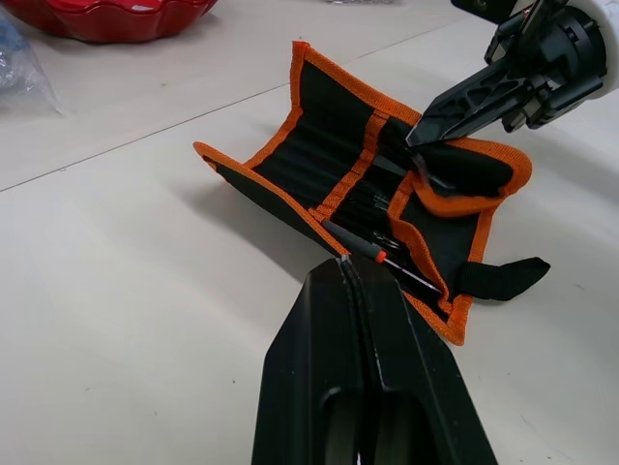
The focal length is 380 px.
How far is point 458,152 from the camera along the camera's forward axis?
9.06 inches

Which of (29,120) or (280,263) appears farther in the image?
(29,120)

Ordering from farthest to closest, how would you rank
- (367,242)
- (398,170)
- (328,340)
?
(398,170) > (367,242) > (328,340)

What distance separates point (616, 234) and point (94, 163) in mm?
355

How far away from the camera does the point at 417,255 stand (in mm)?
213

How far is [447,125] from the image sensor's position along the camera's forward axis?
227 millimetres

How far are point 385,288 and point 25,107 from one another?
1.115 feet

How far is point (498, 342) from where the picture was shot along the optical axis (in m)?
0.19

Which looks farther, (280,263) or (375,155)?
(375,155)

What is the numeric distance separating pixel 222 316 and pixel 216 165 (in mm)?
85

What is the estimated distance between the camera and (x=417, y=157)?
0.24 m

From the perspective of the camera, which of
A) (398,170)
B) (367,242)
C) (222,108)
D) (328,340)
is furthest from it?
(222,108)

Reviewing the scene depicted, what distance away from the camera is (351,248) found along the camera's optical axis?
0.20 m

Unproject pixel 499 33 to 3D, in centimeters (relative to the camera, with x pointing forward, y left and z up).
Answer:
(21.2, -10.7, 11.1)

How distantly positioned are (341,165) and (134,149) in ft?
0.48

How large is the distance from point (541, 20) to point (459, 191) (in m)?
0.10

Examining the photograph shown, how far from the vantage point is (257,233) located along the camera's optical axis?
0.740 ft

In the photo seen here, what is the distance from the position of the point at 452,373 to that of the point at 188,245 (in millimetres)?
178

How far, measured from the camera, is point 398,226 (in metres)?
0.22

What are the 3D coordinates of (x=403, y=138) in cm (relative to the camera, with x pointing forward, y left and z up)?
(23.9, -5.9, 5.8)

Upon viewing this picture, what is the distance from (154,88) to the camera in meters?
0.34

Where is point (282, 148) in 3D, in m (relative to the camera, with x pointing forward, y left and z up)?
(0.270, 0.019, 0.058)

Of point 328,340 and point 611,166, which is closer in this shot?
point 328,340
